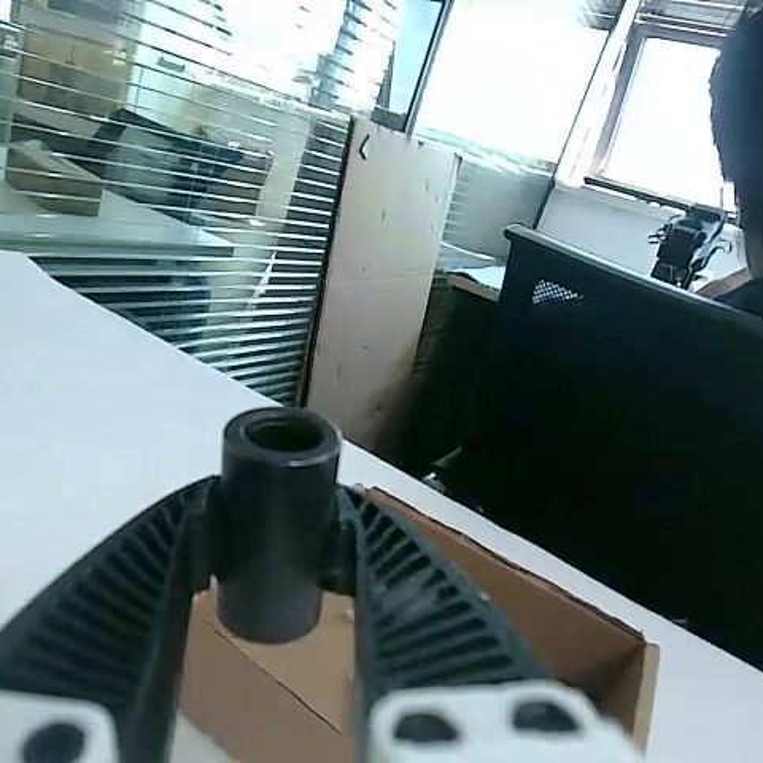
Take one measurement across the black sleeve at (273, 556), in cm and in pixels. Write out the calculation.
True size ≈ 4.2 cm
Edge pixels: (272, 644), (276, 407)
Apparent size = sqrt((276 - 272)^2 + (644 - 407)^2) = 237 px
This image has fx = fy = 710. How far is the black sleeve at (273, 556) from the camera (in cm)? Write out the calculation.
Depth = focal length * true size / apparent size = 710 * 4.2 / 237 = 12.6 cm
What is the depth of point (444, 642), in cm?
8.9
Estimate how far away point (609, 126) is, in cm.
227.6
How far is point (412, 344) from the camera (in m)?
1.600
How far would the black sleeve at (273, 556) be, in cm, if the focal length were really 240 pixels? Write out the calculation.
Depth = focal length * true size / apparent size = 240 * 4.2 / 237 = 4.3 cm
